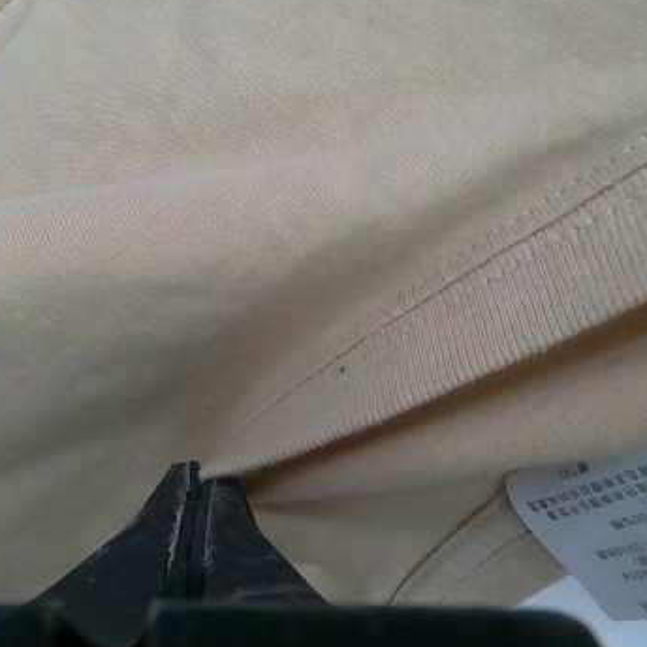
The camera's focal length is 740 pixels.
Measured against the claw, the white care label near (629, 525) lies right.
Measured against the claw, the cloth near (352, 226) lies right.
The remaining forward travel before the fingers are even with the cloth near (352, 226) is 0.009 m.
